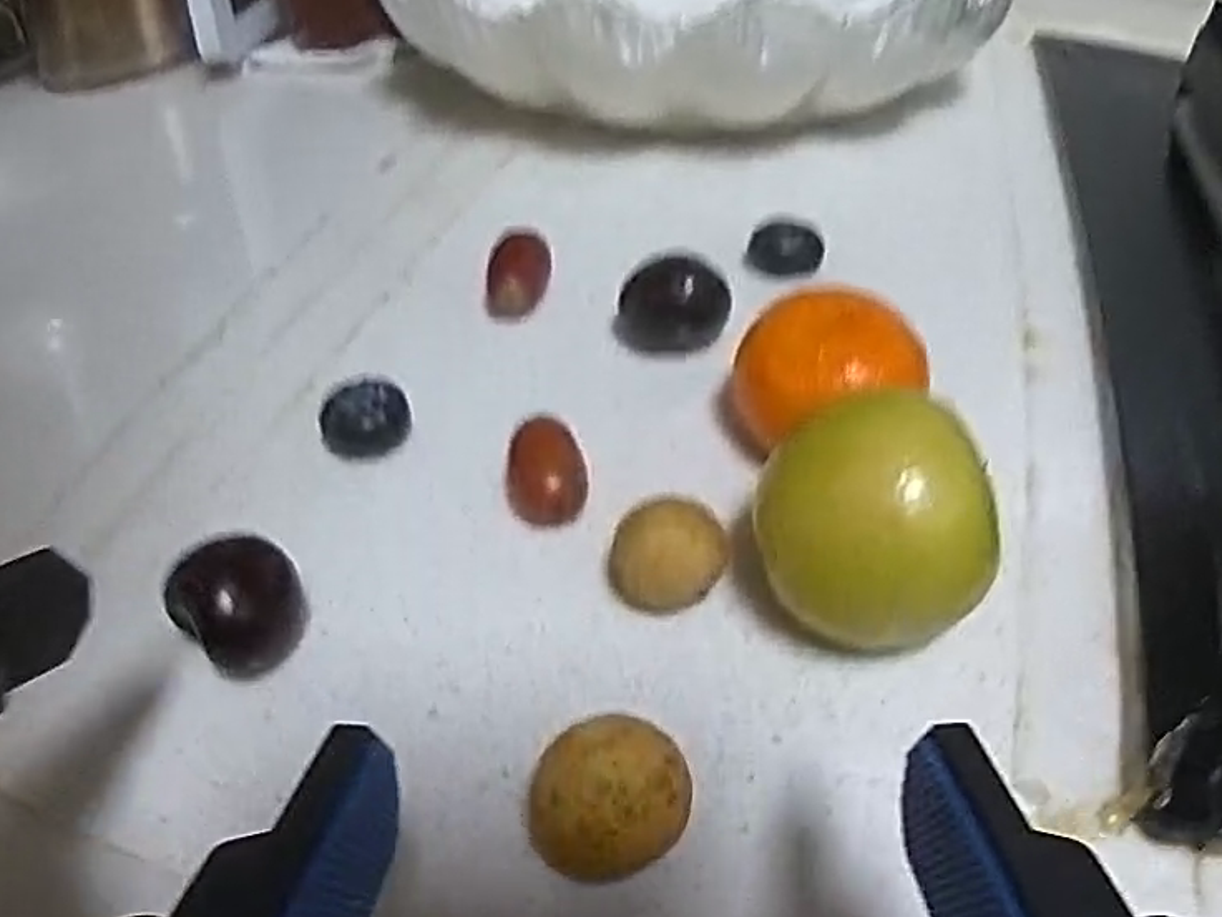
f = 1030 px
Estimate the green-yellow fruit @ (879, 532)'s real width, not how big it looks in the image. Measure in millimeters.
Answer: approx. 43 mm
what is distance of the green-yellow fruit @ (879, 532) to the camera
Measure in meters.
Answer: approx. 0.170 m
